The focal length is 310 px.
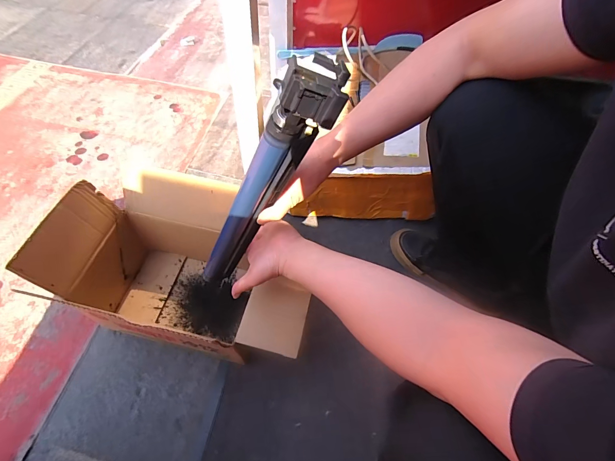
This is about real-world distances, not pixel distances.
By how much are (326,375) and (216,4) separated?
5.445ft

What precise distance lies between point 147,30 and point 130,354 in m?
1.293

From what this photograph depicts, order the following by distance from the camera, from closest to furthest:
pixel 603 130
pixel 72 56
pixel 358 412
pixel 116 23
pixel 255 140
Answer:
1. pixel 603 130
2. pixel 358 412
3. pixel 255 140
4. pixel 72 56
5. pixel 116 23

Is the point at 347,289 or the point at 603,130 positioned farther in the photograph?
the point at 347,289

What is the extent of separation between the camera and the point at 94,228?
0.564 metres

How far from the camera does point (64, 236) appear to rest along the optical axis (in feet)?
1.698

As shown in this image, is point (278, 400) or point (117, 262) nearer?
point (278, 400)

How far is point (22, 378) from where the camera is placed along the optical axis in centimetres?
57.7

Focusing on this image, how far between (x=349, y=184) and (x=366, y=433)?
0.469 metres

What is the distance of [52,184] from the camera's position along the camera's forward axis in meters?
0.826

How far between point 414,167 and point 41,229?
0.673m

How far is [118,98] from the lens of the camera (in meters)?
1.039

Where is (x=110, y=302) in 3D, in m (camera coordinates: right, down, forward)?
(-0.407, 0.148, 0.634)

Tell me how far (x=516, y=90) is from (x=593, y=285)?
0.235 meters

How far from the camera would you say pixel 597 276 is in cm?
22.3

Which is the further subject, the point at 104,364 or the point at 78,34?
the point at 78,34

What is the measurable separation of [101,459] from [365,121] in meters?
0.689

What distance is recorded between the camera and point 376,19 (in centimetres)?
119.6

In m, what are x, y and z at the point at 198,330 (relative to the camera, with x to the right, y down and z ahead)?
(-0.225, 0.207, 0.632)

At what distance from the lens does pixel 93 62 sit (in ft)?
3.766

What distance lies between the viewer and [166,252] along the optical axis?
2.402ft

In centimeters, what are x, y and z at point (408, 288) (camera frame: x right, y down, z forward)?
(10.6, 6.1, 33.0)

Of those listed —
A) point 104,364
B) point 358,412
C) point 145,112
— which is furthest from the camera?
point 145,112
